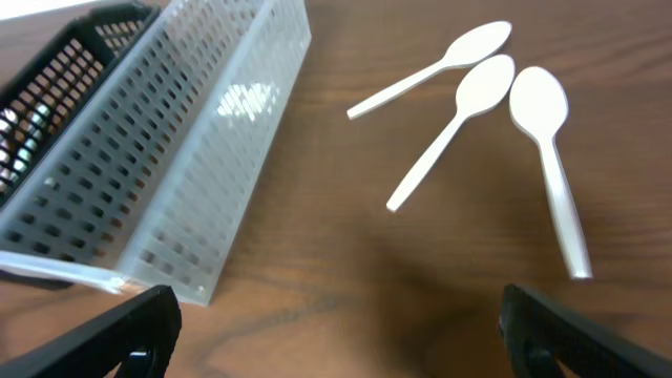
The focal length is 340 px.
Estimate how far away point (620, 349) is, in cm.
6.0
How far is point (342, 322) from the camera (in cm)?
21.6
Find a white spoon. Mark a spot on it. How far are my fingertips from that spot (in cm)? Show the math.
Where the fingertips would meet: pixel (332, 312), depth ~ 9.5 cm
White spoon: pixel (477, 45), depth ~ 32.1 cm
Forward = object depth - fingertip depth = 32.1 - 9.5 = 22.6 cm
Right of the fingertips ~ 13.7 cm
Down from the fingertips ~ -16.9 cm
Distance = sqrt(forward**2 + right**2 + down**2) = sqrt(22.6**2 + 13.7**2 + (-16.9)**2) = 31.4 cm
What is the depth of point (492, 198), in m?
0.24
